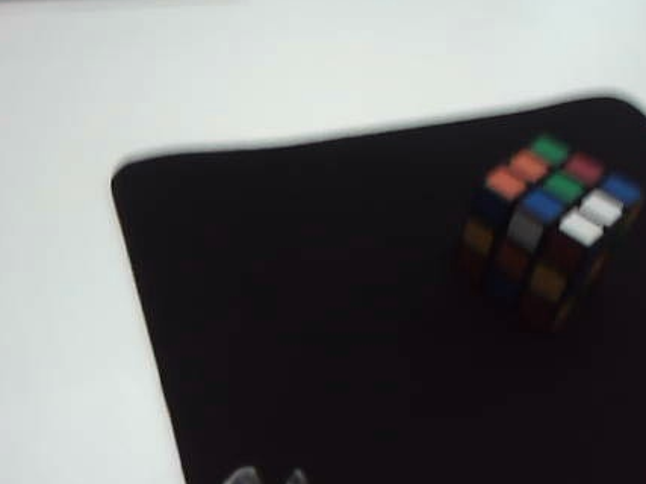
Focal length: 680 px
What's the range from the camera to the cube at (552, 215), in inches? 11.7 in
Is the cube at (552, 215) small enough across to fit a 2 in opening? No
